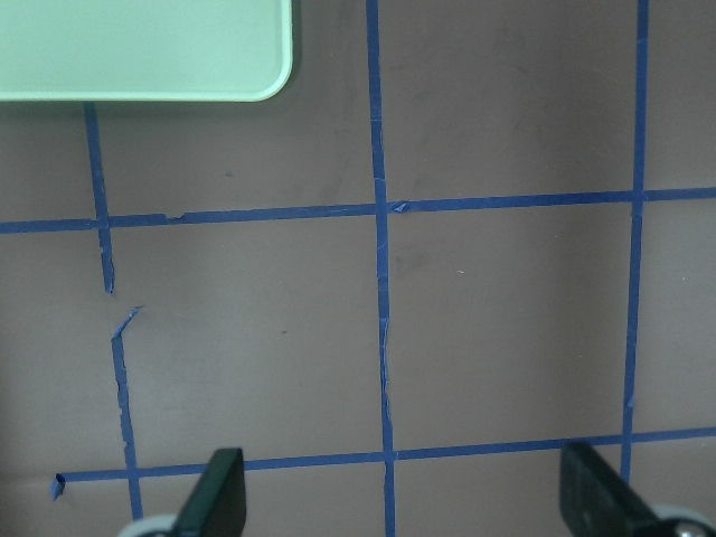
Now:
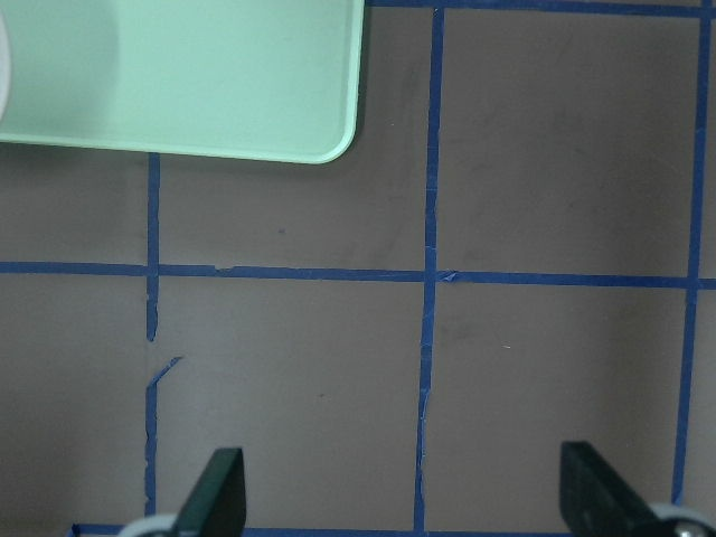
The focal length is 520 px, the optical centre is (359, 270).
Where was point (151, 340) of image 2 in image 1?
[110, 292]
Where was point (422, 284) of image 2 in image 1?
[374, 217]
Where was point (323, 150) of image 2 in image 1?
[262, 86]
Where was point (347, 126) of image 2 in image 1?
[284, 60]
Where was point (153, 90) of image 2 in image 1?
[80, 35]
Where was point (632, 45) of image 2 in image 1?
out of view
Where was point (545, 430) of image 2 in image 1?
[502, 348]
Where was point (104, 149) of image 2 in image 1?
[37, 101]
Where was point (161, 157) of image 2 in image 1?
[96, 105]
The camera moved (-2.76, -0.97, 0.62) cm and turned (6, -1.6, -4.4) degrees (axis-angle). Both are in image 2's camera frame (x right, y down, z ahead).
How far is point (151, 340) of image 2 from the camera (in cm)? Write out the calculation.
Same point in image 1: (110, 292)
Lens distortion: small
With the camera's turn undone = (110, 292) rotated by (-6, 1.6, 4.4) degrees = (123, 328)
Parallax in x = 123 − 151 = -28 px
Pixels from centre = 123 − 359 = -236 px
Depth = (focal length × move right − pixels from centre × move ahead) / parallax = (520 × (-2.76) − (-236) × 0.62) / (-28) = (-1435.2 − (-146.32)) / (-28) = -1288.88 / (-28) = 46.0 cm
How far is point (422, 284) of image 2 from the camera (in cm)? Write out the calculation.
Same point in image 1: (374, 217)
Lens distortion: small
With the camera's turn undone = (374, 217) rotated by (-6, 1.6, 4.4) degrees = (390, 273)
Parallax in x = 390 − 422 = -32 px
Pixels from centre = 390 − 359 = 31 px
Depth = (focal length × move right − pixels from centre × move ahead) / parallax = (520 × (-2.76) − 31 × 0.62) / (-32) = (-1435.2 − 19.22) / (-32) = -1454.42 / (-32) = 45.5 cm
